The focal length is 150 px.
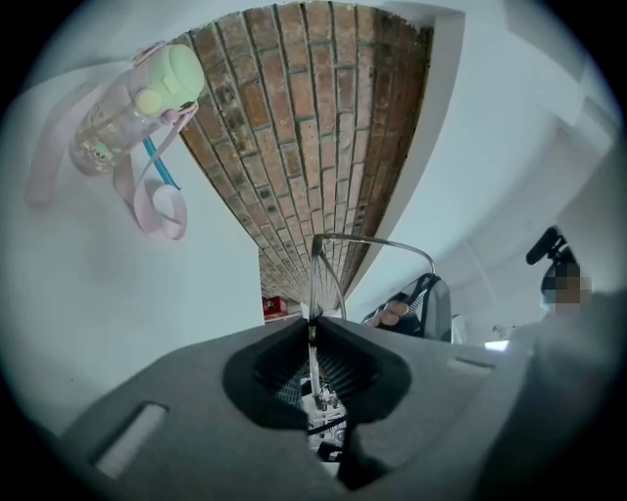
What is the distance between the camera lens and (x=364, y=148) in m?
0.441

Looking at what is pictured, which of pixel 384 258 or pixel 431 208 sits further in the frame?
pixel 384 258

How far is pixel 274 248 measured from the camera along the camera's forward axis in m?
0.829

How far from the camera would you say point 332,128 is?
1.199 feet

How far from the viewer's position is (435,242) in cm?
97.9

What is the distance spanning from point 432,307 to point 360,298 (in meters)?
2.238

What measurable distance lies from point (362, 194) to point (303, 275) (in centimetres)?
89.6

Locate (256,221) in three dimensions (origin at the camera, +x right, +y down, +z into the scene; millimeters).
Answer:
(-246, -119, 613)

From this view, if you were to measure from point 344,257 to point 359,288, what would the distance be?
61.3 centimetres

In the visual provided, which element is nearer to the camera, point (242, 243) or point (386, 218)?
point (242, 243)

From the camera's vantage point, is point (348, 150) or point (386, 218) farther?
point (386, 218)

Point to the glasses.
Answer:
(316, 294)

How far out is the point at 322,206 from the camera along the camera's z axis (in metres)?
0.653

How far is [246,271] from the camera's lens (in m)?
0.563

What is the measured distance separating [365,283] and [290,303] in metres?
1.138

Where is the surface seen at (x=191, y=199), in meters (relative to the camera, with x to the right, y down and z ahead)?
(-0.311, -0.128, 0.306)

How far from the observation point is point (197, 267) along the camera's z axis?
0.297 m

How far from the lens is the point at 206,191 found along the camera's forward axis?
0.374m
